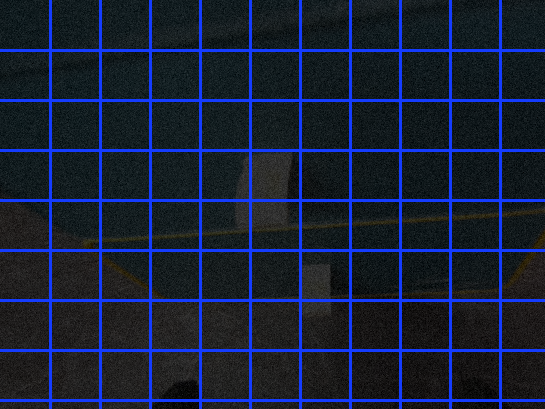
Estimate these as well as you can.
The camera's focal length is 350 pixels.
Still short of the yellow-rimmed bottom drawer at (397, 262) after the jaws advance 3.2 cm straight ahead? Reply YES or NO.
YES

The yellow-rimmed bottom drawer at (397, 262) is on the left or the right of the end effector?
My answer: right.

